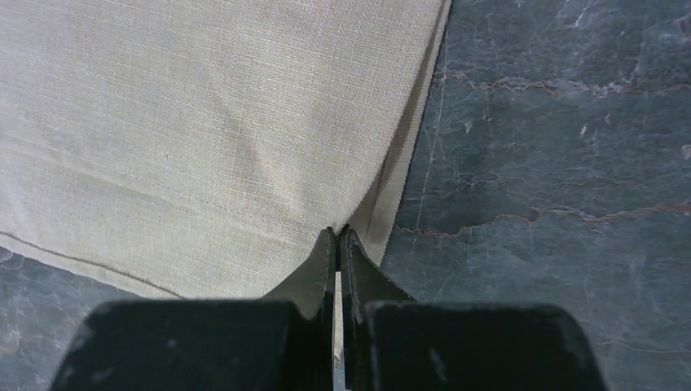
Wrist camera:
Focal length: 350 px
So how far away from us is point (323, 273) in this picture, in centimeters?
Somewhere near 9.5 centimeters.
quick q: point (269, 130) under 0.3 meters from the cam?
Yes
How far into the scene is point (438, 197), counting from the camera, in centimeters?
Around 14.4 centimeters.
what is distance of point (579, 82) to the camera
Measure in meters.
Close to 0.122 meters.
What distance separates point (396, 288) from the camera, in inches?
It's about 3.4 inches away.
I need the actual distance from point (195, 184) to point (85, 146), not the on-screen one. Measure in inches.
approx 2.6 inches
